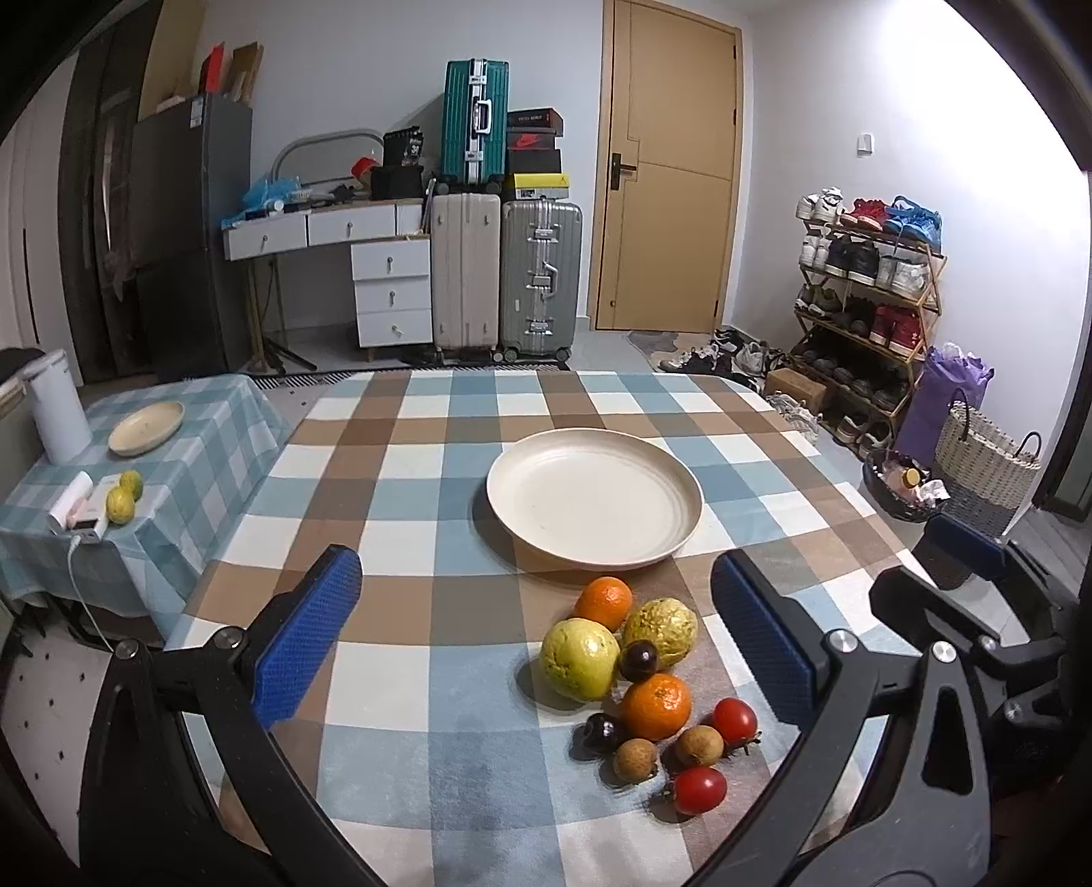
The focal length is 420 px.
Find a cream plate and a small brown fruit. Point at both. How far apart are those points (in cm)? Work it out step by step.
Cream plate: at (600, 500), depth ≈ 39.4 cm
Small brown fruit: at (635, 762), depth ≈ 16.5 cm
Offset across the image ≈ 10.8 cm
Depth offset = 39.4 − 16.5 = 22.9 cm
Straight-line distance = √(offset across the image² + depth offset²) = √(10.8² + 22.9²) = 25.3 cm
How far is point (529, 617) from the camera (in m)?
0.279
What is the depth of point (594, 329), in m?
2.515
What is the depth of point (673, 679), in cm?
20.1
